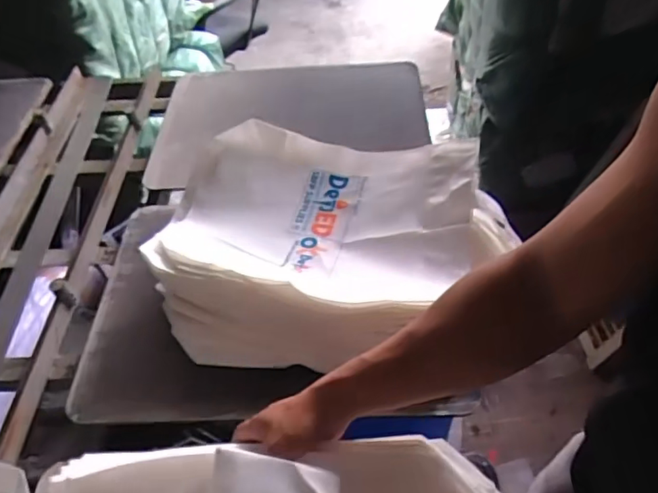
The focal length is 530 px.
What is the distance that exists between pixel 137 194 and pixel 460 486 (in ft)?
2.764

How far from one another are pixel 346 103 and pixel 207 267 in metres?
0.740

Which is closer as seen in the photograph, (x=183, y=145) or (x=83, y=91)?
(x=183, y=145)

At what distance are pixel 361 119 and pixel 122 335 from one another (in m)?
0.806

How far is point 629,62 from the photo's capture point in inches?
61.80

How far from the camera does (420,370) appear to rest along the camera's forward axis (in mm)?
495

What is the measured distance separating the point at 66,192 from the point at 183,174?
9.67 inches

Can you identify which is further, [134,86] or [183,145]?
[134,86]

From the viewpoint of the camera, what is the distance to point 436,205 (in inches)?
29.59

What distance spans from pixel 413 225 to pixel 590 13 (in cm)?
111.4

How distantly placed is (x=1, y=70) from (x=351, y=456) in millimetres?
1514

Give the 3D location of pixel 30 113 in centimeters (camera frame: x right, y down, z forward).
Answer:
(-63.0, -28.2, 111.9)

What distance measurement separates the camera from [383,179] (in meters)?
0.818

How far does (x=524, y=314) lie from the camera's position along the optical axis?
465 millimetres

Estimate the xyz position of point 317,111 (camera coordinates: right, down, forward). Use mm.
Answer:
(-28, -326, 1282)

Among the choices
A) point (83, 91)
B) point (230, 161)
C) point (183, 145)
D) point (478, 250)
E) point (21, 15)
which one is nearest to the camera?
point (478, 250)

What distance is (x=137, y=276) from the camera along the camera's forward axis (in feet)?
2.773

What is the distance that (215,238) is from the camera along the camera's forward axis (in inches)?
29.99

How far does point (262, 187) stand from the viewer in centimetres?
82.6

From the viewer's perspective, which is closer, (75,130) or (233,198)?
(233,198)

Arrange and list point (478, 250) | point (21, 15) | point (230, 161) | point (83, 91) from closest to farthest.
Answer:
point (478, 250), point (230, 161), point (83, 91), point (21, 15)

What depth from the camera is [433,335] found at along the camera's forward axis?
48.2 centimetres

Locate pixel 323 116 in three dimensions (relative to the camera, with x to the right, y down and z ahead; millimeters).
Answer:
(-13, -317, 1294)
